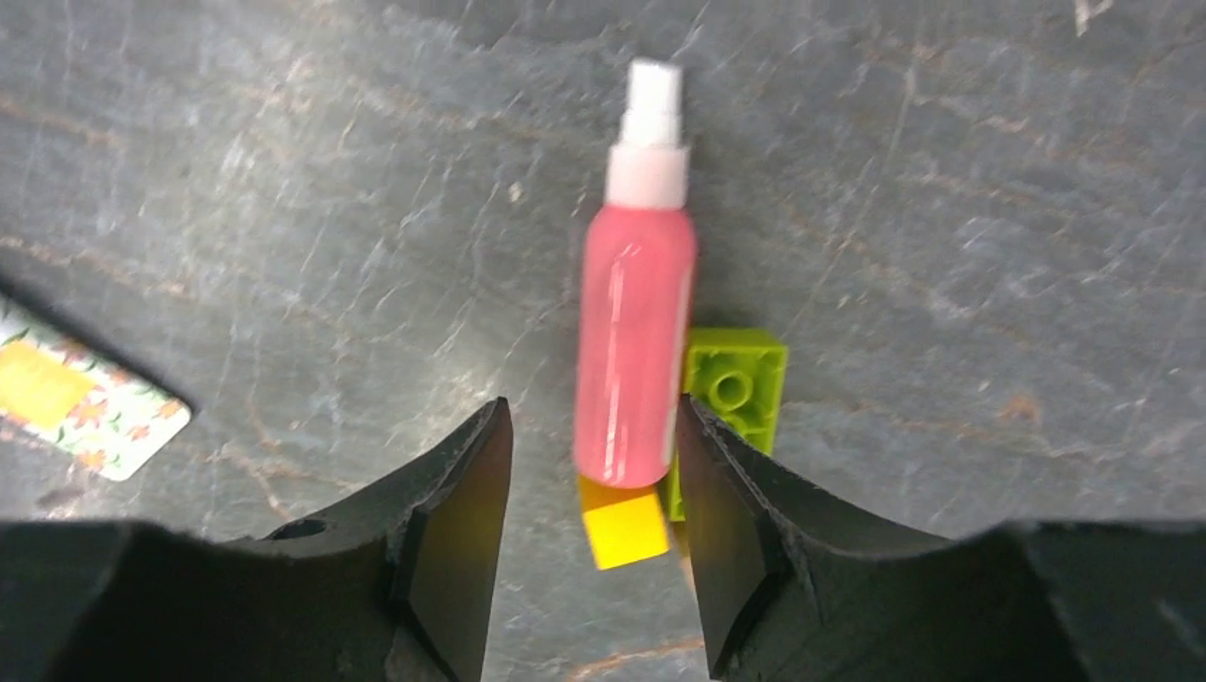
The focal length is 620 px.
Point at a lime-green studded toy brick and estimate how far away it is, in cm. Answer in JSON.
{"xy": [734, 363], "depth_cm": 19.8}
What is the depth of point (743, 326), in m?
0.214
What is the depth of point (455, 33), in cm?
17.2
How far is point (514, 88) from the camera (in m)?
0.179
